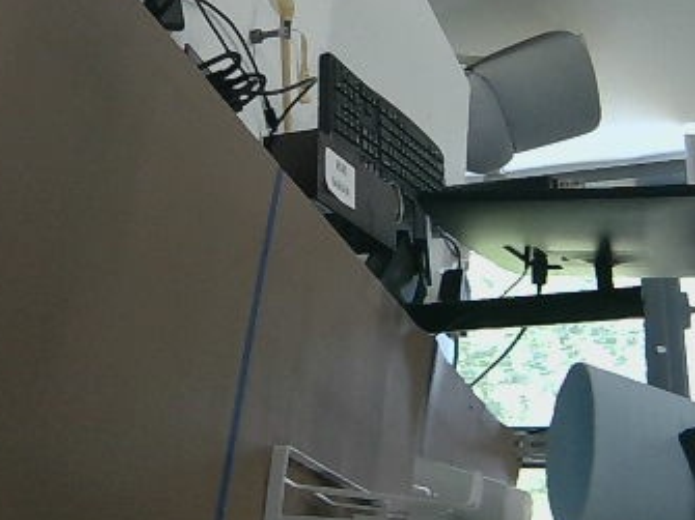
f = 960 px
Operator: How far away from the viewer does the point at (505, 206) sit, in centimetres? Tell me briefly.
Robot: In this image, the depth of the point at (505, 206) is roughly 107.0cm.
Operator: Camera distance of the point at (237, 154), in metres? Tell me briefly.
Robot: Looking through the camera, the point at (237, 154) is about 0.787m away.
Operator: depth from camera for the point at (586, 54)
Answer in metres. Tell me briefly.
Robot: The point at (586, 54) is at a depth of 2.313m.
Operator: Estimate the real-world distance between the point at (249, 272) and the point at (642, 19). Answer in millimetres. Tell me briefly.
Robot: Straight-line distance, the point at (249, 272) to the point at (642, 19): 1938mm.
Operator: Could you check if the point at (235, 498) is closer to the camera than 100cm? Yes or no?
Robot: Yes
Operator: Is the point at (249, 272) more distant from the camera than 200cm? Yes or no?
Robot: No
